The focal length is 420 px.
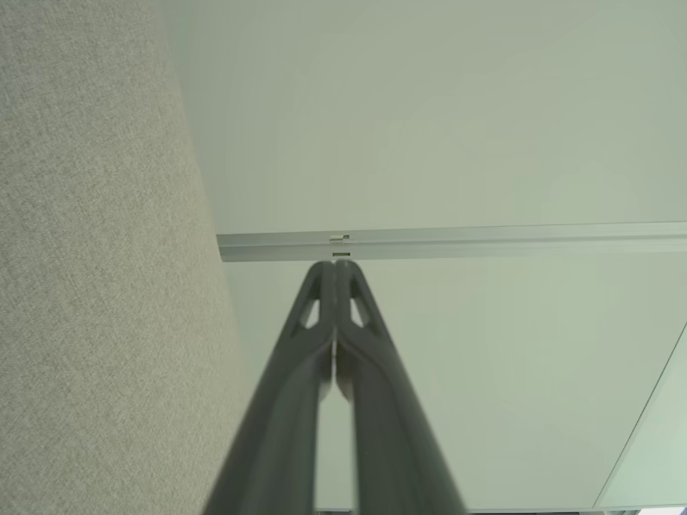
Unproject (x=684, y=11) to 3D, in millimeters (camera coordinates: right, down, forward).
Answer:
(476, -343, 582)

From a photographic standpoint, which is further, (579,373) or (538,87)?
(579,373)

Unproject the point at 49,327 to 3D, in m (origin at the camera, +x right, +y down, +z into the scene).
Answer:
(-0.136, 0.033, 0.186)

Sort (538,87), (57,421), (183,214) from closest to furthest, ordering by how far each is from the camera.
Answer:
(57,421), (183,214), (538,87)

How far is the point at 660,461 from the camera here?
1.100 metres

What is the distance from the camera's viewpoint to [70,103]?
0.662ft

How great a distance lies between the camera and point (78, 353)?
0.205m

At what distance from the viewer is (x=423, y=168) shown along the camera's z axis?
717mm

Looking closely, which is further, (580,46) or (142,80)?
(580,46)

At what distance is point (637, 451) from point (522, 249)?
71.7 cm

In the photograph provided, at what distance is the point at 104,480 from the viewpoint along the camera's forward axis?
8.85 inches

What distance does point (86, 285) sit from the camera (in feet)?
0.696

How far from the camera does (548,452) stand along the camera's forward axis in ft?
3.661

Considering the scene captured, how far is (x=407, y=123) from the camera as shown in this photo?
2.219 ft

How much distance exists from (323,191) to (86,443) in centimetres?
58.3

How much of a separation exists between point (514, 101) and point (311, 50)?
12.65 inches

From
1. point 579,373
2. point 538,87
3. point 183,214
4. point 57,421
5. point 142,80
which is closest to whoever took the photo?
point 57,421

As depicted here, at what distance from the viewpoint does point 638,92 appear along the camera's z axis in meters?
0.642

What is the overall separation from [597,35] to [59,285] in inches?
28.55

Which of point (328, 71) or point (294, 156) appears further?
point (294, 156)

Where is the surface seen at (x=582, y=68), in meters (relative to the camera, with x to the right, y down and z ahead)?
(0.352, -0.280, 0.626)

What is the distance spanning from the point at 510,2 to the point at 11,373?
68.9 centimetres

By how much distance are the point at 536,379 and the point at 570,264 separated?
309 millimetres
